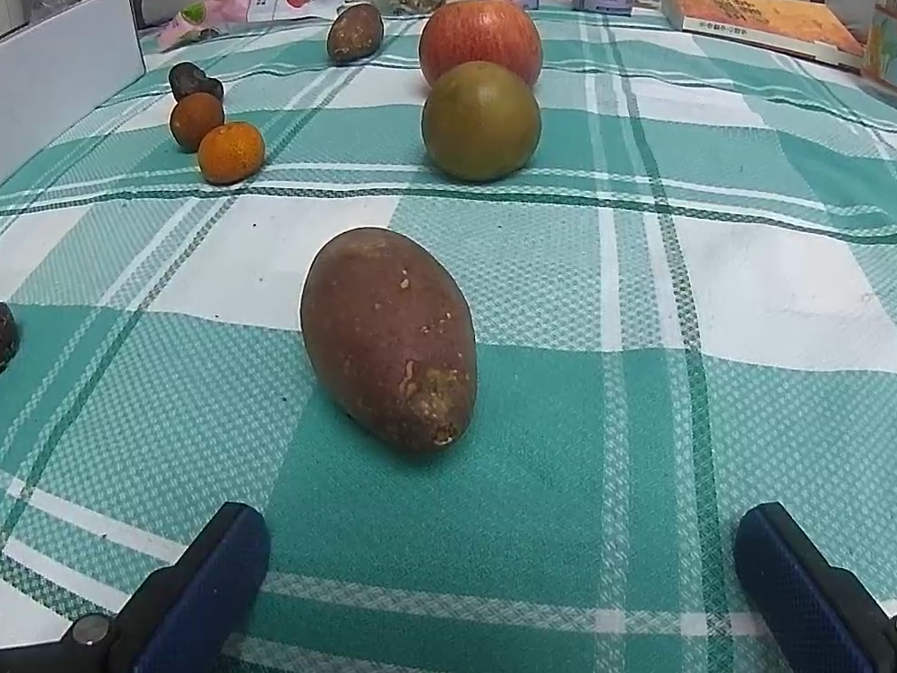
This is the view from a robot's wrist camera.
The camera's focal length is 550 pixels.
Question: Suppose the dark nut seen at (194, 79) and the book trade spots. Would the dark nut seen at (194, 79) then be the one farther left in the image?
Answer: no

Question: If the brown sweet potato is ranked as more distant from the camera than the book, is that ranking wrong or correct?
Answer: wrong

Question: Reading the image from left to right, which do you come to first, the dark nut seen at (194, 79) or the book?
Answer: the dark nut

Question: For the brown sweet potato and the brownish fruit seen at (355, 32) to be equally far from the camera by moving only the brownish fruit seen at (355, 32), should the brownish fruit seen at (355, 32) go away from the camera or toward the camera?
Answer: toward the camera

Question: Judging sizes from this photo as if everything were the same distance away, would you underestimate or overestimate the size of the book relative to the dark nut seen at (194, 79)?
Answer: underestimate

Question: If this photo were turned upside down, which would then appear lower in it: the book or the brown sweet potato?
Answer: the book

